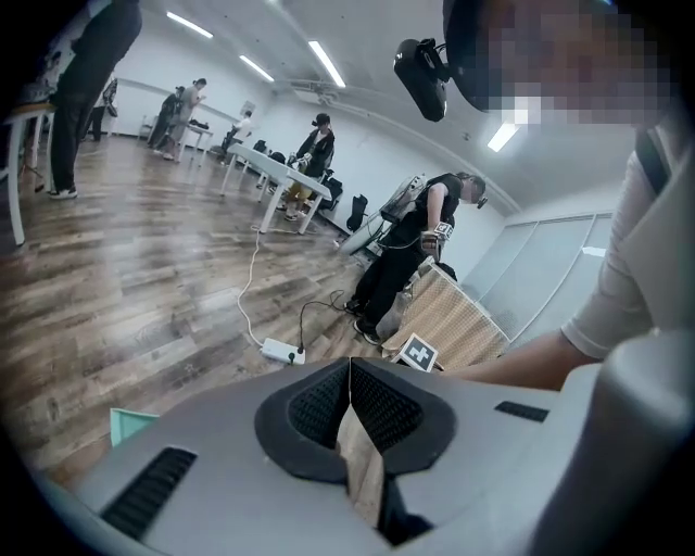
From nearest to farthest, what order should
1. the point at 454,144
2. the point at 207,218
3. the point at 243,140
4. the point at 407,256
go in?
1. the point at 407,256
2. the point at 207,218
3. the point at 454,144
4. the point at 243,140

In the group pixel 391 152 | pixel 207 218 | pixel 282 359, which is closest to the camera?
pixel 282 359

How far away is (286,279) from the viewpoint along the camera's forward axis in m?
1.311

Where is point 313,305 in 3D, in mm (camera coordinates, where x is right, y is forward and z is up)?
(-273, 1253, -223)

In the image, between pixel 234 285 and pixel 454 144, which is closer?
pixel 234 285

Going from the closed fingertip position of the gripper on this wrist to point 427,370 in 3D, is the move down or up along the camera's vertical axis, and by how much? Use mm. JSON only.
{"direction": "down", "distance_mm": 108}

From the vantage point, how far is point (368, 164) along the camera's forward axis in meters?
3.557

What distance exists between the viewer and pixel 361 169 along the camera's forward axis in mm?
3638

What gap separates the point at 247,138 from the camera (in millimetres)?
4620

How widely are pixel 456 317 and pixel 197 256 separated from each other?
1.750 m

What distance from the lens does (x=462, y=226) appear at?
311.8 cm

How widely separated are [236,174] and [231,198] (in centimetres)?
235.6

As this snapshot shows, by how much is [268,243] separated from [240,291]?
83.3cm

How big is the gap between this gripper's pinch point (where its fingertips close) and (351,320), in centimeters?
130.6

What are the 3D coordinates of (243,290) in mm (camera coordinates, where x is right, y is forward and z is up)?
(-670, 948, -86)

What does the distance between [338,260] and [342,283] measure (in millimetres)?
635

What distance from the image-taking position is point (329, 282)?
169.0cm

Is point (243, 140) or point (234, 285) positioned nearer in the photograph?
point (234, 285)

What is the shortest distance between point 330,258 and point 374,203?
2241mm

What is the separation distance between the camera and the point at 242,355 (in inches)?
25.25

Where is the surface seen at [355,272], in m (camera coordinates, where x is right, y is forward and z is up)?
(0.107, 2.406, 0.075)

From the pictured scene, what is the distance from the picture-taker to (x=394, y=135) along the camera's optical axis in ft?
10.525

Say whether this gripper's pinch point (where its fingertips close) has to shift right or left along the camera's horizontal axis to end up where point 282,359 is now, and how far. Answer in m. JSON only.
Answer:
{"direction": "left", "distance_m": 0.332}

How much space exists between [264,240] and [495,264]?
3510 mm

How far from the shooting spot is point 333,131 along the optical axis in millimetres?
3660

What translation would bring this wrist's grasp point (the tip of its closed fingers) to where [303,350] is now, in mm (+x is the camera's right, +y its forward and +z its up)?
(-253, 730, -348)
